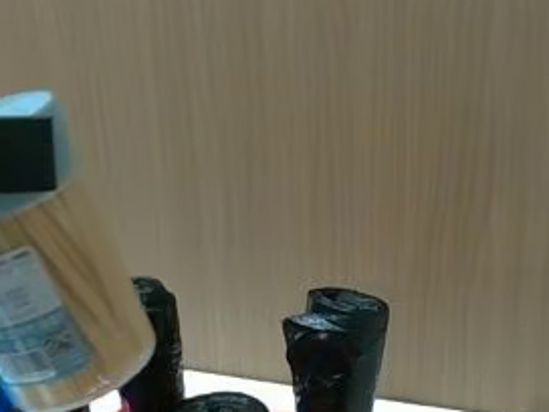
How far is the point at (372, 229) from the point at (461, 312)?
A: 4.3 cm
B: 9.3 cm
B
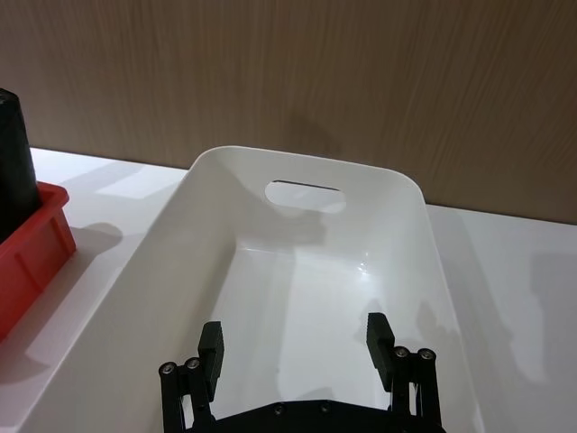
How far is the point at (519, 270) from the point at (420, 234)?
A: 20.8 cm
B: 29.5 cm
A
